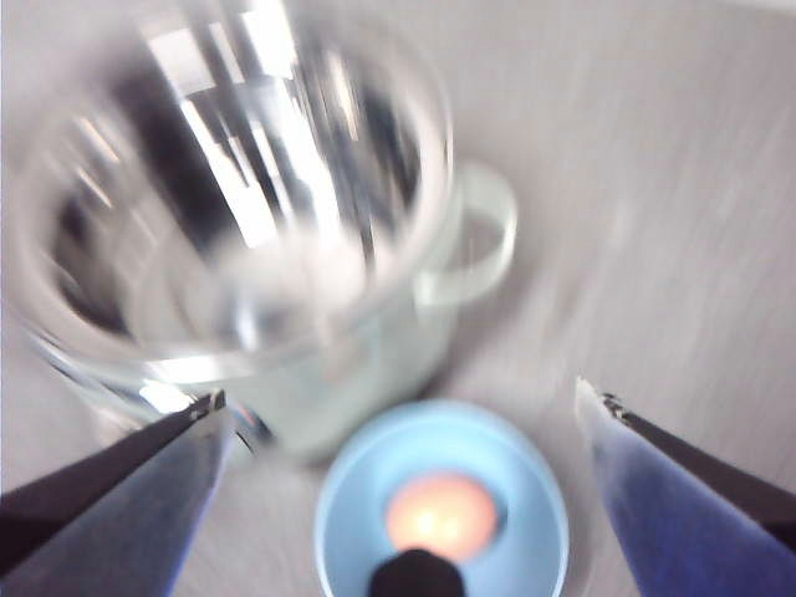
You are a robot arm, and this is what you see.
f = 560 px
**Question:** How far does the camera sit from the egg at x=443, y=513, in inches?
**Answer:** 11.9 inches

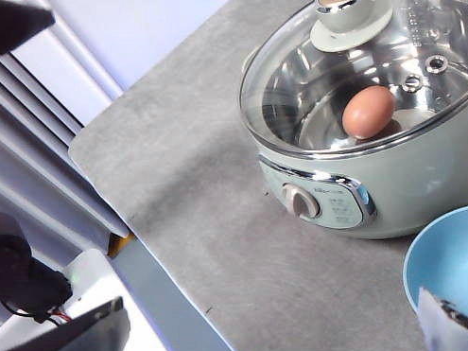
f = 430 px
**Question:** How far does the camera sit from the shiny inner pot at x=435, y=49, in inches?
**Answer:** 16.4 inches

